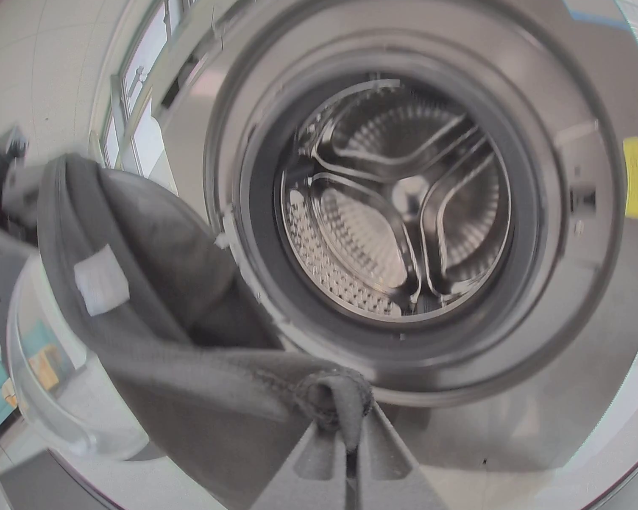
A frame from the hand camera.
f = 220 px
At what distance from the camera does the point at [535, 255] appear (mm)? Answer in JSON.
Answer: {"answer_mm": 125}
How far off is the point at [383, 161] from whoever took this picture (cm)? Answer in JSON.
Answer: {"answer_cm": 44}
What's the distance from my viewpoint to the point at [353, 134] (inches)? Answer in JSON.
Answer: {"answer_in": 19}
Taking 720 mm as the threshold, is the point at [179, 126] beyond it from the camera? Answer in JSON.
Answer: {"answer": false}
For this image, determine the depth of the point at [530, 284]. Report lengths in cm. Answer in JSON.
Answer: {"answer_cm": 13}
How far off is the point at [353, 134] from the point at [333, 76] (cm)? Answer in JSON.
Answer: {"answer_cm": 34}
